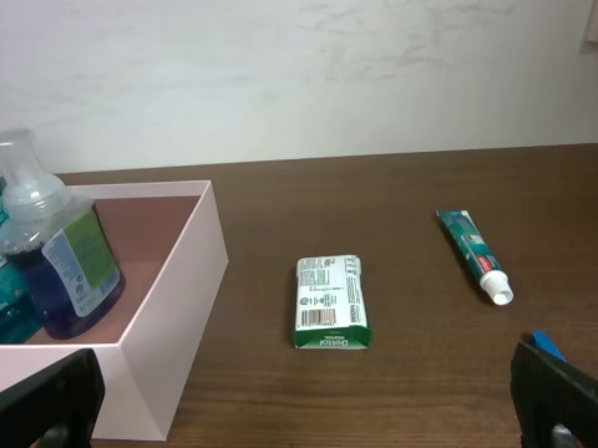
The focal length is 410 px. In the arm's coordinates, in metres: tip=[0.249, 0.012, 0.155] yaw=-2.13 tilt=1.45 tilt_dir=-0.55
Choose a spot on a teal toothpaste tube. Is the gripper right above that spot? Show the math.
Teal toothpaste tube: at (455, 218)
Spot straight below the gripper: below the picture
Gap right in the picture ≈ 0.152 m
Gap up in the picture ≈ 0.299 m
Picture right, in the arm's axes = (cos(yaw), sin(yaw)) = (cos(-2.13), sin(-2.13)) = (-0.531, -0.848)
Picture up, in the arm's axes = (-sin(yaw), cos(yaw)) = (0.848, -0.531)
Move = gap right × picture right + gap up × picture up = 0.152 × (-0.531, -0.848) + 0.299 × (0.848, -0.531) = (0.173, -0.288) m
Target = tip + move = (0.249, 0.012) + (0.173, -0.288) = (0.422, -0.276) m
Distance to move = √(0.173² + (-0.288)²) = 0.336 m
Lined up (within 0.02 m)? 0.336 ≥ 0.02, so no
